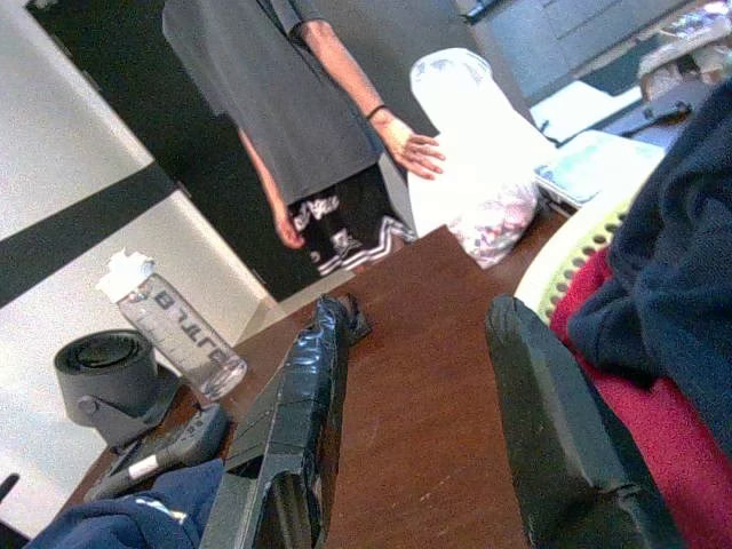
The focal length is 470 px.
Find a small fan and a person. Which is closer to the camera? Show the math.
Small fan: at (110, 378), depth ≈ 66.8 cm
Person: at (285, 103), depth ≈ 108.6 cm
Comparison: 66.8 < 108.6
Closer to the camera: small fan
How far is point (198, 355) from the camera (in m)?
0.662
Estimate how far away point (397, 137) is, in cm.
96.2
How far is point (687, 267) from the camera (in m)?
0.157
